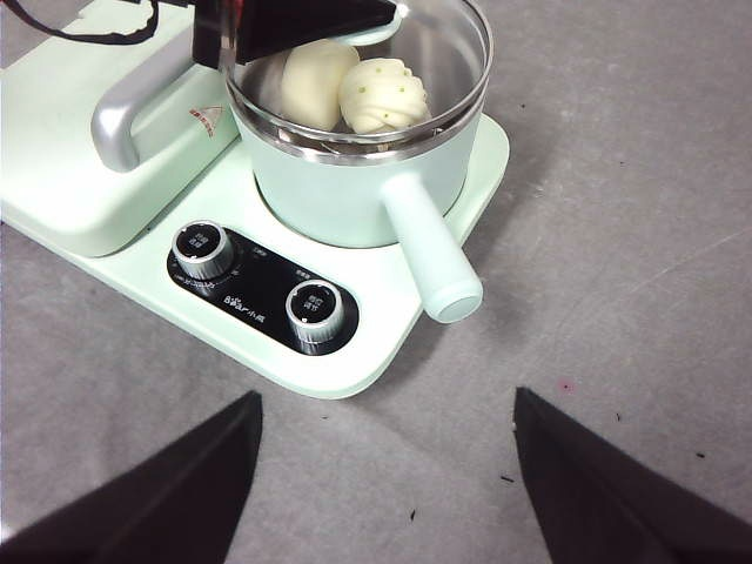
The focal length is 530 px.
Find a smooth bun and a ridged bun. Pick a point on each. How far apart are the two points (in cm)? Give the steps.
Smooth bun: pixel (310, 80), depth: about 33.3 cm
Ridged bun: pixel (384, 96), depth: about 32.1 cm
Gap across the image: about 4.9 cm
Depth gap = 33.3 - 32.1 = 1.2 cm
Straight-line distance = sqrt(gap across the image^2 + depth gap^2) = sqrt(4.9^2 + 1.2^2) = 5.0 cm
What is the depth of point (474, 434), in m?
0.346
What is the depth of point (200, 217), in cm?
36.2
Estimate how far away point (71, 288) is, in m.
0.398
